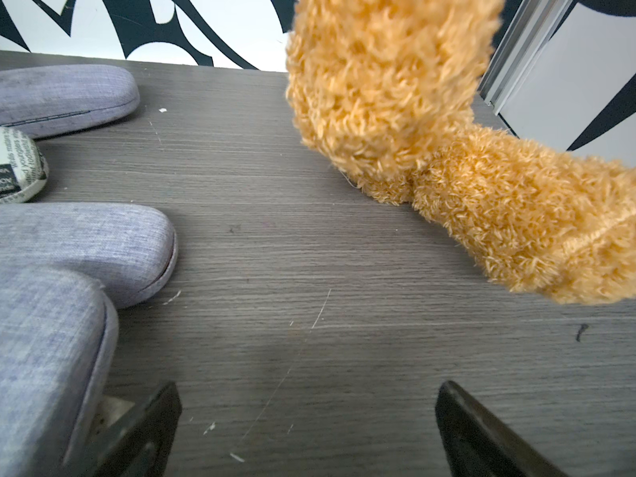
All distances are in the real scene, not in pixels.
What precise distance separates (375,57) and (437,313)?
0.15 meters

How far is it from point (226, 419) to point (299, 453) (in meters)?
0.04

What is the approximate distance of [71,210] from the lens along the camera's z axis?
0.15 metres

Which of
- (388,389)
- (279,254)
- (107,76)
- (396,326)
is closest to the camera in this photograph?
(388,389)

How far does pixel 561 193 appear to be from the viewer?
0.13m

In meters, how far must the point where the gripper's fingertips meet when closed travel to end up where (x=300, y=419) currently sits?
0.05

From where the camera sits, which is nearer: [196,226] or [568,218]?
[568,218]

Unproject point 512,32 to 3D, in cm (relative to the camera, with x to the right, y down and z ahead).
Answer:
(26.4, -26.0, 37.0)

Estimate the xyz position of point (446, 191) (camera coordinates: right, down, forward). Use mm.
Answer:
(76, -26, 160)

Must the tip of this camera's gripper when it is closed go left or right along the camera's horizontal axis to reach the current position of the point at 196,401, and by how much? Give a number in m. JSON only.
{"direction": "left", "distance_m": 0.059}

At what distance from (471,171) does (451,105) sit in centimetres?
8.1

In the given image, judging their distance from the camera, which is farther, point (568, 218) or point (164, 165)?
point (164, 165)

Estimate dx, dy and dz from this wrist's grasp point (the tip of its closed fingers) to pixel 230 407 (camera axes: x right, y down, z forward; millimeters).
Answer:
(-42, 28, 38)

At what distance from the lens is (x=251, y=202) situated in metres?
0.22

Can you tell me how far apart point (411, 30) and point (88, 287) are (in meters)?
0.14

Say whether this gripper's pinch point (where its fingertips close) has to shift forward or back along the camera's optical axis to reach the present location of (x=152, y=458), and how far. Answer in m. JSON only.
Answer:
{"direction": "back", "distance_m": 0.017}

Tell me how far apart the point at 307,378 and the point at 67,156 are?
26.3 cm

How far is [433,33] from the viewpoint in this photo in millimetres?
70

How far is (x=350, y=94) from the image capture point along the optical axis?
0.08m

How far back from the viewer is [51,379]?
82 millimetres

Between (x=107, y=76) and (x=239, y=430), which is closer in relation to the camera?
(x=239, y=430)

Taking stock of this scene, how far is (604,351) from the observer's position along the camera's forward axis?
0.17 m

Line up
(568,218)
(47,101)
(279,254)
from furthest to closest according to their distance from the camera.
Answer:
(47,101) > (279,254) > (568,218)

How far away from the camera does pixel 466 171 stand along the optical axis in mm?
154

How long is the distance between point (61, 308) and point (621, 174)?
234 millimetres

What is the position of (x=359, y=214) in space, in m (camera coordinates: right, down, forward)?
(0.034, -0.018, 0.219)

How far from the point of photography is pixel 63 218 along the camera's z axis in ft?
0.47
